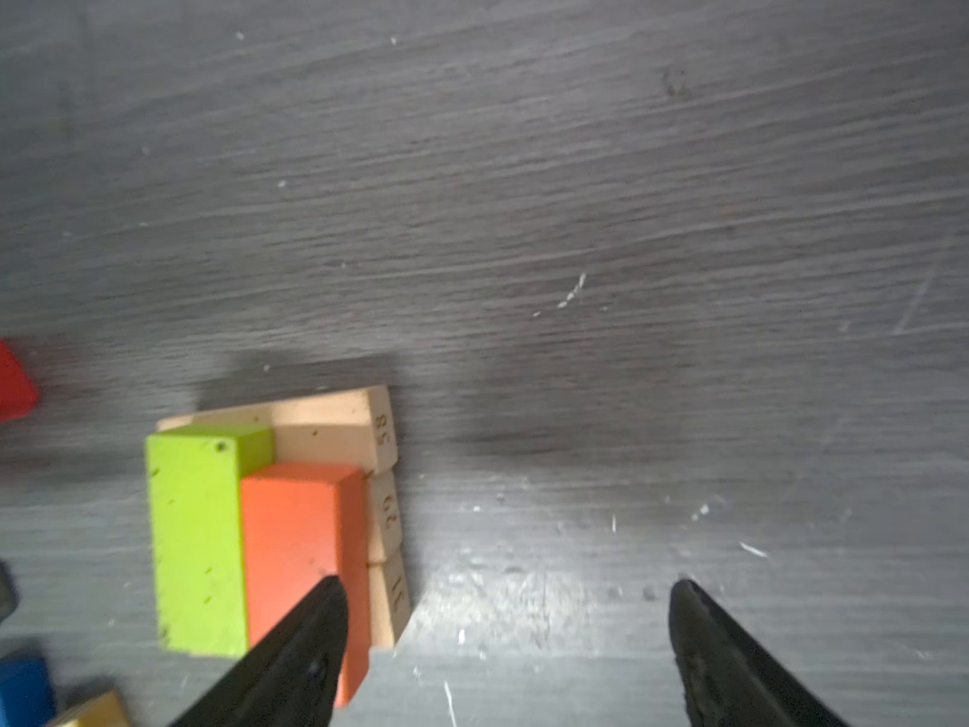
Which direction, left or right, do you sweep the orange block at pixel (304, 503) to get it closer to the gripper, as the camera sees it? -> Right
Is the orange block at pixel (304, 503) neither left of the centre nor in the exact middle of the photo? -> No
